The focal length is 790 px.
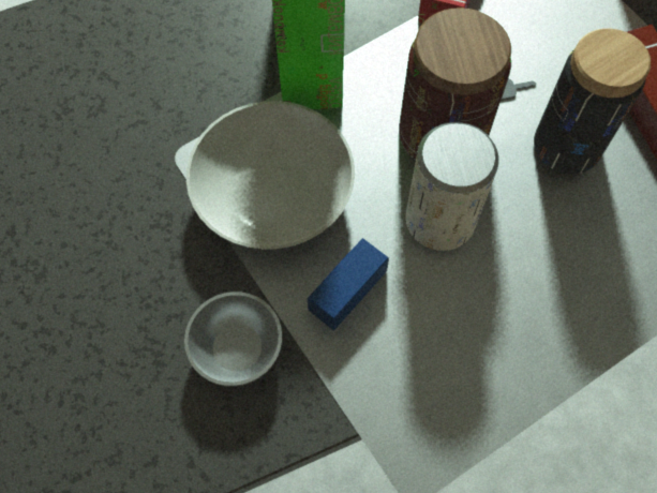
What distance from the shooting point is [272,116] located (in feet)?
2.504

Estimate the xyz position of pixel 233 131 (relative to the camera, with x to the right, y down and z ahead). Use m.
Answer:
(-0.092, -0.112, 0.761)

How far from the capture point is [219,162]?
0.757 m

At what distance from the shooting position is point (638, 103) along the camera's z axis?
773 millimetres

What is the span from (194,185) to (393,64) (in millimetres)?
251

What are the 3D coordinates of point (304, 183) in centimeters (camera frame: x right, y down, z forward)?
(-2.3, -6.1, 75.9)

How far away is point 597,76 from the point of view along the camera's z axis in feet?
2.105

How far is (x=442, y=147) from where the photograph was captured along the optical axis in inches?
25.11

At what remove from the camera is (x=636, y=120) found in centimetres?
78.6

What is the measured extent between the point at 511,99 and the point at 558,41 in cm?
9.2

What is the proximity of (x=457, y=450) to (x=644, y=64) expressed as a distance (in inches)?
13.95

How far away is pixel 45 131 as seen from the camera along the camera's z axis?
0.791m

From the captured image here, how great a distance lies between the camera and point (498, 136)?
2.572 feet

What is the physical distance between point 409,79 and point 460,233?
0.141 metres

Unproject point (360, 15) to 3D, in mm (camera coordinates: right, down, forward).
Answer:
(34, -248, 848)

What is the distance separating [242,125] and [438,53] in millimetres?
209

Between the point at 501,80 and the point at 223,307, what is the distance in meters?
0.308

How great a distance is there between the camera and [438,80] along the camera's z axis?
64.9cm
